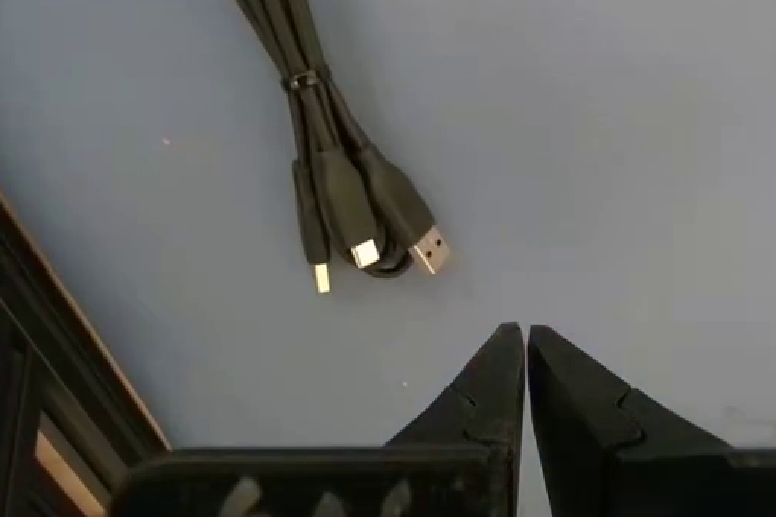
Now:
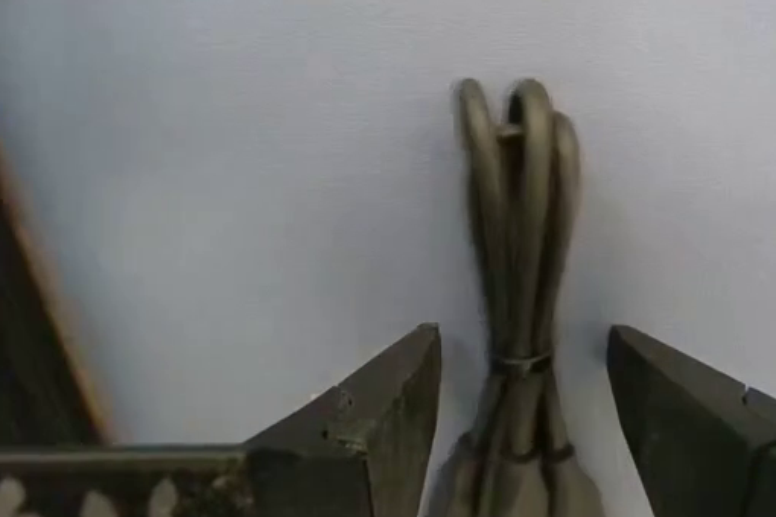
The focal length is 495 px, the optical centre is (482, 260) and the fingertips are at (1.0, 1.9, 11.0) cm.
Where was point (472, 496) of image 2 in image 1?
[311, 190]
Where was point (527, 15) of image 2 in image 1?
out of view
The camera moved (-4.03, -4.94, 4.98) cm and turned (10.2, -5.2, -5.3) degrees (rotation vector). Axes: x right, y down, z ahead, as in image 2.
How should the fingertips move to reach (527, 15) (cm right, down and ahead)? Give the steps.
Match in image 1: out of view, so can't triangulate
Depth by eye: about 9.7 cm
Right of the camera = (x - centre x) * depth / focal length = (527 - 482) * 9.7 / 495 = 0.9 cm
Down from the camera = (y - centre y) * depth / focal length = (15 - 260) * 9.7 / 495 = -4.8 cm
Offset = (right, down, depth) - fingertips = (0.9, -4.8, 9.7) - (1.0, 1.9, 11.0) = (-0.1, -6.7, -1.3) cm
Is that point where the fingertips would close? no
